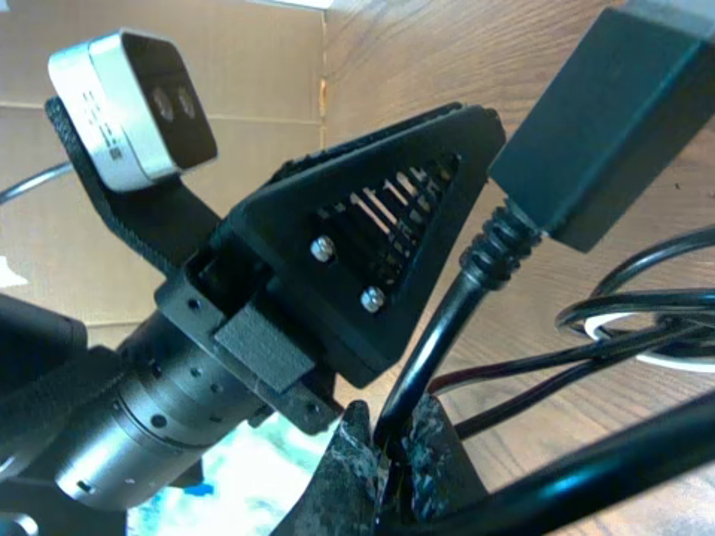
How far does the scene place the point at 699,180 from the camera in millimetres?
251

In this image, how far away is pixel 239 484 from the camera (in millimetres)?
1044

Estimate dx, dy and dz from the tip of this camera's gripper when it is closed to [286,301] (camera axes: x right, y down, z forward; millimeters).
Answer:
(-25, -25, 43)

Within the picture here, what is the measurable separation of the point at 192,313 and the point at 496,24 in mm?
400

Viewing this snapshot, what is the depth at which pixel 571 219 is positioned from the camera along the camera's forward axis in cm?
9.1

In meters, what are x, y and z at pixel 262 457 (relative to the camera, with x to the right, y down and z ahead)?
(-0.202, 0.410, 1.053)

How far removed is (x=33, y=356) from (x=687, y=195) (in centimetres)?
31.3

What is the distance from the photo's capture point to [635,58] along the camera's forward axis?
0.269 ft

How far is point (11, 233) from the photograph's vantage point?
2.773 feet

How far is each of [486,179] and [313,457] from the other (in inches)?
41.62

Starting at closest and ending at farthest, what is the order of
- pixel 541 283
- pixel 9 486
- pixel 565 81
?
pixel 565 81, pixel 9 486, pixel 541 283

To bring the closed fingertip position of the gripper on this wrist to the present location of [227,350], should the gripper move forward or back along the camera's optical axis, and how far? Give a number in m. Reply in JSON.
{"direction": "forward", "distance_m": 0.042}

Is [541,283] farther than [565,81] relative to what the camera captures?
Yes

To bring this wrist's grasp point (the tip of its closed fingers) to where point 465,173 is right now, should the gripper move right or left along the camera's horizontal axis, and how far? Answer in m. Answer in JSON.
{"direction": "right", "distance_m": 0.027}

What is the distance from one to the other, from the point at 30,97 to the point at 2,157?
110 millimetres

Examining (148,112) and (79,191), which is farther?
(79,191)

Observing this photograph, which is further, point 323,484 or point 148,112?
point 148,112

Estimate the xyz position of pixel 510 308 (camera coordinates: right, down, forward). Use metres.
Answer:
(0.135, 0.036, 0.420)

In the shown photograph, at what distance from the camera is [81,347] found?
176 mm

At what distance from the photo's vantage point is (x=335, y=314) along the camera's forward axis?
13.8 cm

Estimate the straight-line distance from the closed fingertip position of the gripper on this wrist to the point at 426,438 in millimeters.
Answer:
16

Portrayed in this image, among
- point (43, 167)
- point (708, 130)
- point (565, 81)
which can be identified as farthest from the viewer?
point (43, 167)

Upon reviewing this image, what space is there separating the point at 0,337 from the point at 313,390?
10.2 centimetres

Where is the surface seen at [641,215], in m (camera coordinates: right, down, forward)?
(0.175, -0.032, 0.287)

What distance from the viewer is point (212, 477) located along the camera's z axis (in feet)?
3.355

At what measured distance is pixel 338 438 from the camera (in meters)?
0.081

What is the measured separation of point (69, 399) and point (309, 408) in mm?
85
